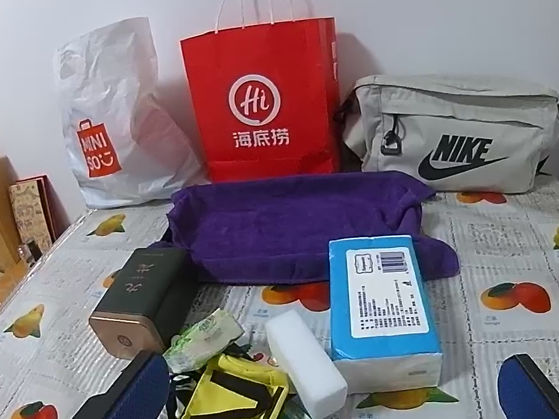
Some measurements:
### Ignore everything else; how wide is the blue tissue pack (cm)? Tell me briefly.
Something like 8.7 centimetres.

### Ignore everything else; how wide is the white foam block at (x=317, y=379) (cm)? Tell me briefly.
Something like 3.2 centimetres.

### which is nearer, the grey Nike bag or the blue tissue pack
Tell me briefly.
The blue tissue pack, by the look of it.

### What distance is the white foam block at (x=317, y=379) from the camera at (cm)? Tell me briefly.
It's about 26.8 centimetres away.

